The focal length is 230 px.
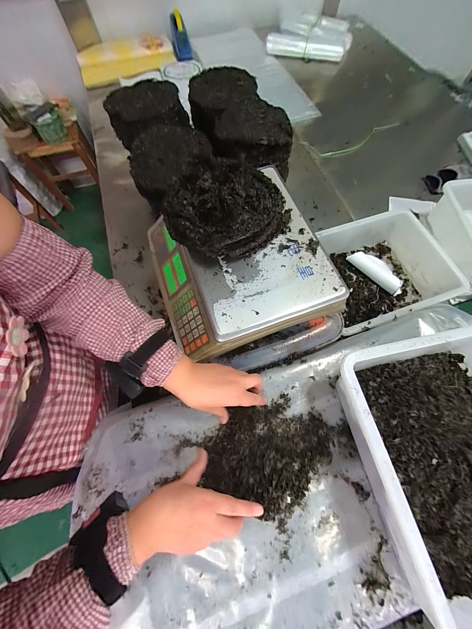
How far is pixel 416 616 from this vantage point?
0.350 m

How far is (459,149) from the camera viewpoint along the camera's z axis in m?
0.944

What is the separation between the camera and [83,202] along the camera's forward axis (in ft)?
5.536

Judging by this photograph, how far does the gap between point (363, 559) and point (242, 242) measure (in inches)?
20.06

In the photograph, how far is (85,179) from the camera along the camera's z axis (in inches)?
62.76

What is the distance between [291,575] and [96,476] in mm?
336

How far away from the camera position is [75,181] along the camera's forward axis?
1631 millimetres

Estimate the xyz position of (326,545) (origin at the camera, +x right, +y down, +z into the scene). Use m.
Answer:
(0.134, 0.341, 0.345)

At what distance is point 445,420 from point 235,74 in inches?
40.32

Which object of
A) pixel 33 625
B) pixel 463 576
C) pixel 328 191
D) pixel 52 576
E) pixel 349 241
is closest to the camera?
pixel 33 625

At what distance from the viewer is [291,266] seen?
16.04 inches

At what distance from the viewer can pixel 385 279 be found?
658 mm

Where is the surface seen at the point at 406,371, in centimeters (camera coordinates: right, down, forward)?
(28.3, 9.5, 38.8)

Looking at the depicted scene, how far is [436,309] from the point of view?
52.5 centimetres

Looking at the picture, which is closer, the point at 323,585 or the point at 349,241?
the point at 323,585

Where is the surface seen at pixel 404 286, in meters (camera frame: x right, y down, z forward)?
(0.492, -0.081, 0.684)

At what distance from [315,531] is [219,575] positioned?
15.1cm

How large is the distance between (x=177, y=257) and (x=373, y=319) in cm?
46.0

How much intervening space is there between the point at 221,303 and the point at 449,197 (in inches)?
32.82

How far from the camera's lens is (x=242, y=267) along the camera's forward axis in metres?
0.412

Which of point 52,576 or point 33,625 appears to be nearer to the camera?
point 33,625

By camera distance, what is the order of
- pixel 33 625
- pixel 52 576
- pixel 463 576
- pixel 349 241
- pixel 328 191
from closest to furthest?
pixel 33 625 → pixel 52 576 → pixel 463 576 → pixel 349 241 → pixel 328 191
